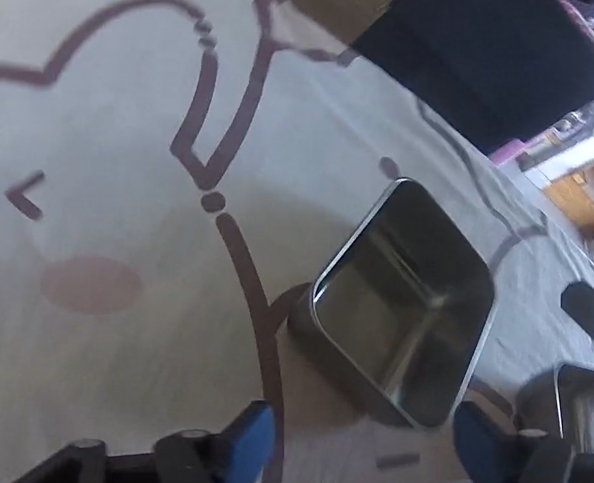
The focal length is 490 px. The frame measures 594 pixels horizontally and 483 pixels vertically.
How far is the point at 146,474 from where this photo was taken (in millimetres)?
87

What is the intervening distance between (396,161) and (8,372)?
0.310 m

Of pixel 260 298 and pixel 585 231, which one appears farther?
pixel 585 231

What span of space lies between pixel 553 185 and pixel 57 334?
8.392ft

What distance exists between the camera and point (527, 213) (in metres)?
0.480

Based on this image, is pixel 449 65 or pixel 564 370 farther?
pixel 449 65

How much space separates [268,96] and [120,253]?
15.9cm

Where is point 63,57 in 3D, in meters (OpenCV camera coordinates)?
(-0.140, -0.111, 0.253)

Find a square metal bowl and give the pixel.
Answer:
(406, 305)

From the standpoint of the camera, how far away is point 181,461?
8.6 cm

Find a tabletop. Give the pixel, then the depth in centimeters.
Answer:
[39,332], 19.5 centimeters

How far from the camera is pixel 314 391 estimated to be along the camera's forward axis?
0.853 ft

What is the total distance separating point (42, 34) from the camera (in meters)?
0.250

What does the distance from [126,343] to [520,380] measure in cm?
31.4

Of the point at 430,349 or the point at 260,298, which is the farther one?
the point at 430,349

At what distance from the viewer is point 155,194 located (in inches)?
10.09

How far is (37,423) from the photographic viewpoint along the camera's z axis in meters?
0.179

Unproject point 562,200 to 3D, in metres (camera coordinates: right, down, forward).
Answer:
(1.397, -0.248, 2.335)

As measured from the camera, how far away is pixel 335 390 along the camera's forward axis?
10.51 inches
